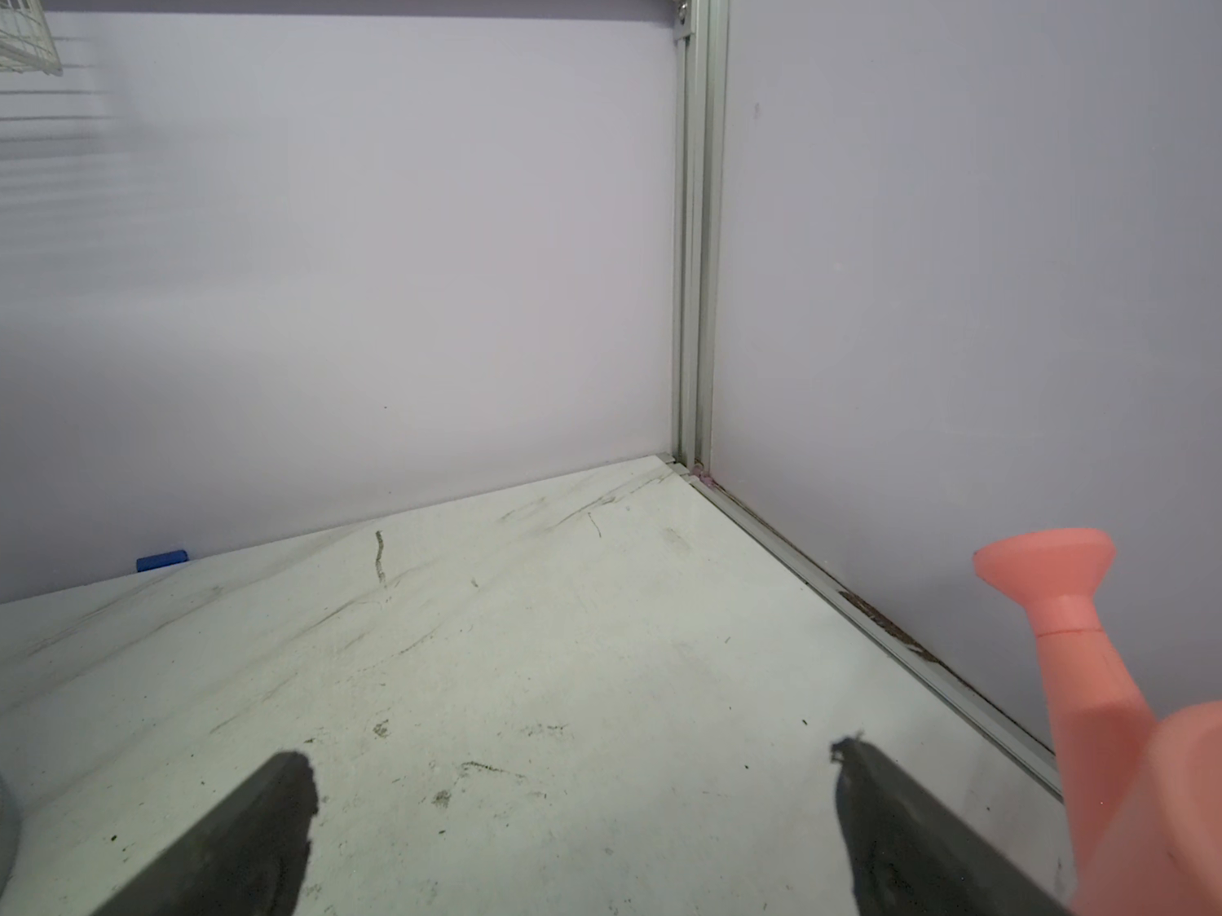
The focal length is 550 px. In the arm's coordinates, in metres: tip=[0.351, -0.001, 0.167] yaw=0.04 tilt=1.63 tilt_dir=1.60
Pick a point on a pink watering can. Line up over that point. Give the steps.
Pink watering can: pixel (1188, 799)
Where the gripper would land: below the image
Gap right in the image ≈ 0.138 m
Gap up in the image ≈ 0.017 m
Image right, in the arm's axes = (cos(yaw), sin(yaw)) = (cos(0.04), sin(0.04)) = (0.999, 0.040)
Image up, in the arm's axes = (-sin(yaw), cos(yaw)) = (-0.040, 0.999)
Move = gap right × image right + gap up × image up = 0.138 × (0.999, 0.040) + 0.017 × (-0.040, 0.999) = (0.137, 0.023) m
Target = tip + move = (0.351, -0.001) + (0.137, 0.023) = (0.488, 0.022) m
Distance to move = √(0.137² + 0.023²) = 0.139 m
Lined up to begin with (within 0.02 m)? 0.139 ≥ 0.02, so no
